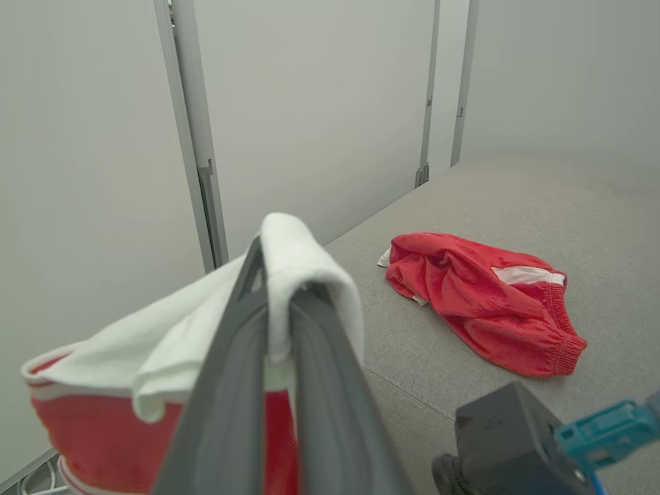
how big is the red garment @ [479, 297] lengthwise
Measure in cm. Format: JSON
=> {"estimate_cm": 25.6}
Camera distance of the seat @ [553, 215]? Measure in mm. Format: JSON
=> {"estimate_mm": 703}
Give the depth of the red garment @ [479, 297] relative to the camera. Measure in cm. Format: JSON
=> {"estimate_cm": 41.0}
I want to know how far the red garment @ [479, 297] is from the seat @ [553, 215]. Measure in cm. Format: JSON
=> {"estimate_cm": 43.5}
